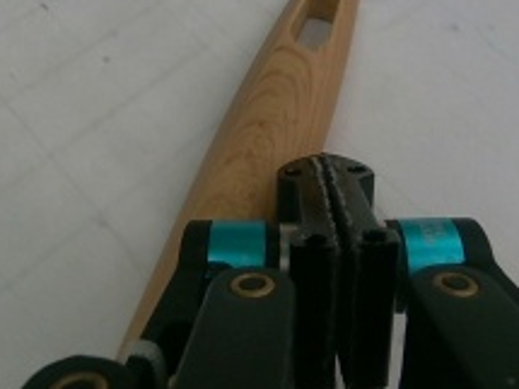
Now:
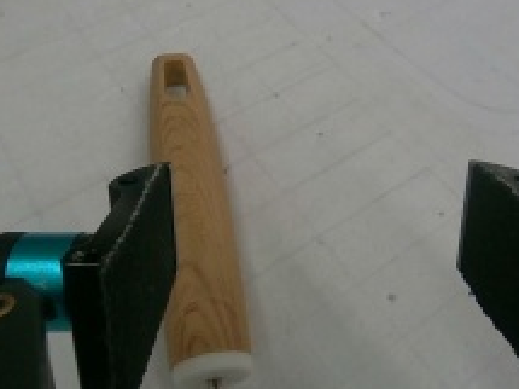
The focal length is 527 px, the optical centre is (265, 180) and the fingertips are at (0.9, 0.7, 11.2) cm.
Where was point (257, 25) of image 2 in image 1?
out of view
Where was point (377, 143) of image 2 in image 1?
[188, 64]
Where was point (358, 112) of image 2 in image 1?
[162, 20]
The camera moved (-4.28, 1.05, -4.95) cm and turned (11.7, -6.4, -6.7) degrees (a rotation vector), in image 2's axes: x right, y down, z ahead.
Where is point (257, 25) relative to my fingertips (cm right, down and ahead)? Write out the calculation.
In image 1: out of view, so can't triangulate
Depth ≈ 22.6 cm
Right of the camera = (x − centre x) × depth ÷ focal length = (257 − 265) × 22.6 ÷ 527 = -0.3 cm
Down from the camera = (y − centre y) × depth ÷ focal length = (25 − 180) × 22.6 ÷ 527 = -6.6 cm
Offset = (right, down, depth) − fingertips = (-0.3, -6.6, 22.6) − (0.9, 0.7, 11.2) = (-1.2, -7.3, 11.4) cm
Between the fingers? no
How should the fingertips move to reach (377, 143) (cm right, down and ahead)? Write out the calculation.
In image 1: (188, 64)
Lens distortion: small
Corrected for the turn = (188, 64) rotated by (-11.7, 6.4, 6.7) degrees = (256, 169)
Parallax in x = 256 − 377 = -121 px
Pixels from centre = 256 − 265 = -9 px
Depth = (focal length × move right − pixels from centre × move ahead) ÷ parallax = (527 × (-4.28) − (-9) × (-4.95)) ÷ (-121) = (-2255.56 − 44.55) ÷ (-121) = -2300.11 ÷ (-121) = 19.0 cm
Right of the camera = (x − centre x) × depth ÷ focal length = (377 − 265) × 19.0 ÷ 527 = 4.0 cm
Down from the camera = (y − centre y) × depth ÷ focal length = (143 − 180) × 19.0 ÷ 527 = -1.3 cm
Offset = (right, down, depth) − fingertips = (4.0, -1.3, 19.0) − (0.9, 0.7, 11.2) = (3.1, -2.0, 7.8) cm
Between the fingers? no
